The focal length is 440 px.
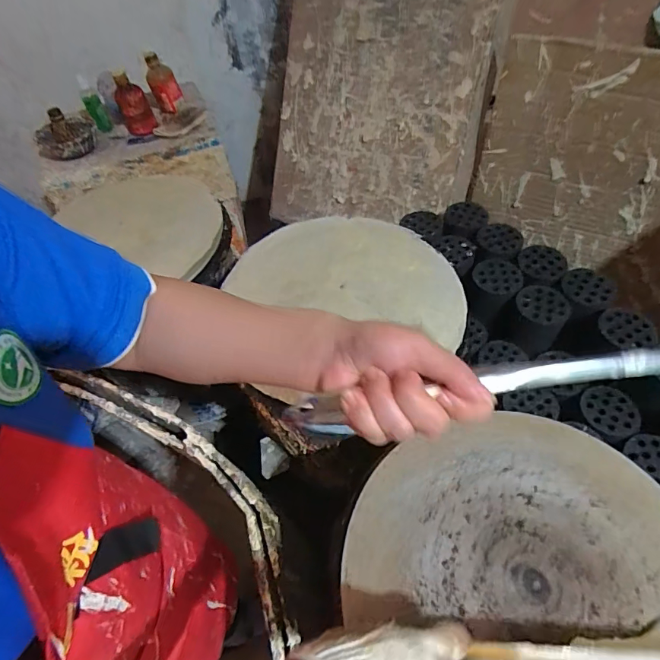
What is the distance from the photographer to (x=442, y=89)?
1.10 metres

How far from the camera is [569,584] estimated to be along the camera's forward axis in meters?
0.44

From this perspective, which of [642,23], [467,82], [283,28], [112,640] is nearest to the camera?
[112,640]

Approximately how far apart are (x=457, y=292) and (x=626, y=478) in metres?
0.36

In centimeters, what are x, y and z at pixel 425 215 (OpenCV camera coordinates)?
(22.9, -27.5, 104.9)

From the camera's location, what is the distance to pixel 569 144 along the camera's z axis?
3.691ft

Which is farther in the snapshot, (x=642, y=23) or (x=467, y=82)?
(x=642, y=23)

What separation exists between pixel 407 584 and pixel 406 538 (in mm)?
44

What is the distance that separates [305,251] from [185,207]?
11.68 inches

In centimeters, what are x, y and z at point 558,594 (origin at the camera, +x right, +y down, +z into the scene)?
(23.0, 26.6, 44.0)

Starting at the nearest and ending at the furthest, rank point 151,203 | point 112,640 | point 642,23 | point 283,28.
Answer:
point 112,640
point 151,203
point 283,28
point 642,23

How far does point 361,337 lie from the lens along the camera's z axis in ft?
0.94

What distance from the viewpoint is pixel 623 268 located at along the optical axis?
4.124ft

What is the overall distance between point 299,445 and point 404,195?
32.18 inches

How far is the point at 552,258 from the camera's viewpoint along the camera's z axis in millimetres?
934

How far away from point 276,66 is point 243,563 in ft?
5.42

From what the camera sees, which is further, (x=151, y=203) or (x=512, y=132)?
(x=512, y=132)

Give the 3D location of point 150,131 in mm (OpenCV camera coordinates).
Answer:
(-445, -492, 1084)

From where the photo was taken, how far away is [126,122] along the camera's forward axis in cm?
108.0

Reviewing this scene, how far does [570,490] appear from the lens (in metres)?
0.50

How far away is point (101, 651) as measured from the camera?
1.211ft

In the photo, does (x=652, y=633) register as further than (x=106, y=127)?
No

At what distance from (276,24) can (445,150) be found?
827 millimetres
